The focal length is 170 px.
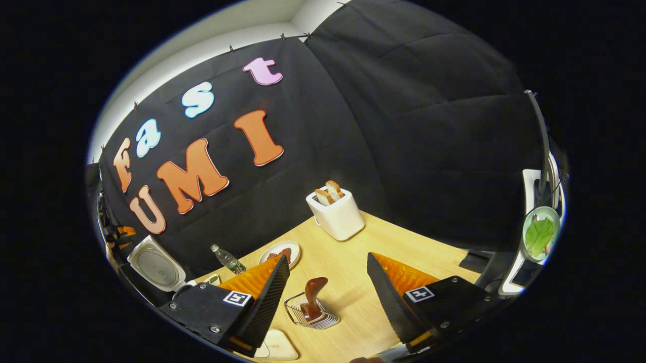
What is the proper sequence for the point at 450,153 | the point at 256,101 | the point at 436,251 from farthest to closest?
the point at 256,101 > the point at 450,153 > the point at 436,251

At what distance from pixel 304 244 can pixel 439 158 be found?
28.81 inches

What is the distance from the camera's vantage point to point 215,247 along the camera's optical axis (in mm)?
433

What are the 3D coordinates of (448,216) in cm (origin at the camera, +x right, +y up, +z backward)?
(67.9, -21.0, -66.8)

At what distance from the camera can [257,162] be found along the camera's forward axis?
743mm

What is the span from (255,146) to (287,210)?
0.406 metres

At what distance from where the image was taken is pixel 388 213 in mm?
1065

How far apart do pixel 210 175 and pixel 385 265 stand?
2.652 ft

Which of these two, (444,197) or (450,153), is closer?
(450,153)

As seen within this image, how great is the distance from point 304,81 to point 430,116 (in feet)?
2.298

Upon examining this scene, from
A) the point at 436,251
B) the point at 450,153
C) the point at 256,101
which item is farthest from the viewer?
the point at 256,101

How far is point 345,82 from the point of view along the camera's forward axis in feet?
2.512

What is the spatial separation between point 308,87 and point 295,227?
2.860 feet

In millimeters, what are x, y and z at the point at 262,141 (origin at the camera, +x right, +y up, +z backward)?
(-296, 224, -741)

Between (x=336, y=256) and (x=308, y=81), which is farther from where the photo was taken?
(x=308, y=81)

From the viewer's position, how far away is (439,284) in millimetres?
59

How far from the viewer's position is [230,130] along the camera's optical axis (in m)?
0.664

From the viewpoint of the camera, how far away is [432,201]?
2.381ft

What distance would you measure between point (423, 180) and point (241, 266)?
3.070 feet

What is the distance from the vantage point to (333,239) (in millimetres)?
558

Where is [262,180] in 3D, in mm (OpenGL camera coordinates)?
(-299, 7, -762)

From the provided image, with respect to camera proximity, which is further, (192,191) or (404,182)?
(404,182)

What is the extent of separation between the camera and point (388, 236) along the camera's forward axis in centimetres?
43.9
